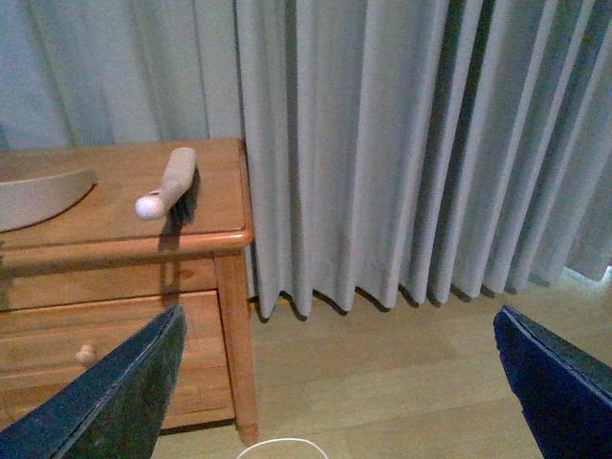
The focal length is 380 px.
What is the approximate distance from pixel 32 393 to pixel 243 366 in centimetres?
31.2

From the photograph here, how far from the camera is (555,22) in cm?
76.5

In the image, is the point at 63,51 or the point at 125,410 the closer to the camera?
the point at 125,410

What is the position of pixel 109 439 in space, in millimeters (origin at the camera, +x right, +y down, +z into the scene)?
(-36, 38, 70)

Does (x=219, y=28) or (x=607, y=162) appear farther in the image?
(x=607, y=162)

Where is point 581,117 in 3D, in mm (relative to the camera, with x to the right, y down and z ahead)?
(633, -268, 864)

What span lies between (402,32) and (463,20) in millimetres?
115

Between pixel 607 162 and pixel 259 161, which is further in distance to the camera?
pixel 607 162

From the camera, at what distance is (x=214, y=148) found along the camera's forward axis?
701mm

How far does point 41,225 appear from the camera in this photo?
47.9 centimetres

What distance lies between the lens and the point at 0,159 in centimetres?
66.2

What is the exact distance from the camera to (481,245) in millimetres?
1040

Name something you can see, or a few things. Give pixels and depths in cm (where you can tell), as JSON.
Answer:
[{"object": "white cable", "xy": [282, 445]}, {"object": "nightstand", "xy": [116, 230], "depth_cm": 46.5}]

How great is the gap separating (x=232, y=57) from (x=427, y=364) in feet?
2.659

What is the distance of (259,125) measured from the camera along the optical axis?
0.766 metres

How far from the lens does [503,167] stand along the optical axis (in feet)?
2.948

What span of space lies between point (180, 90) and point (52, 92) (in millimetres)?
236

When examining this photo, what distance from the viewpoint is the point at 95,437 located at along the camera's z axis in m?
0.066
